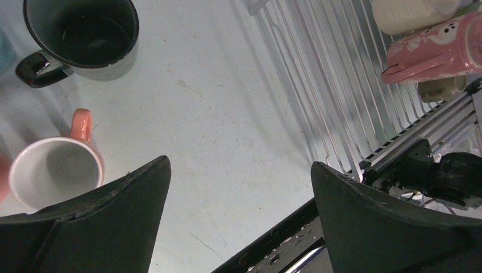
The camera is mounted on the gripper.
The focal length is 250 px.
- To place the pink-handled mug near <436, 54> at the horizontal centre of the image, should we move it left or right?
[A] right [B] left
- [B]
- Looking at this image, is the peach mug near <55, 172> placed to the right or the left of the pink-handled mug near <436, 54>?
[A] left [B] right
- [A]
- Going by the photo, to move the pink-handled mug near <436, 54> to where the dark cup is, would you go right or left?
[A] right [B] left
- [B]
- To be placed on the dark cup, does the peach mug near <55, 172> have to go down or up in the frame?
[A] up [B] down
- [A]
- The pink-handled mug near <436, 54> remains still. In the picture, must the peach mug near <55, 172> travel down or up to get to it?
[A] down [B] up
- [B]
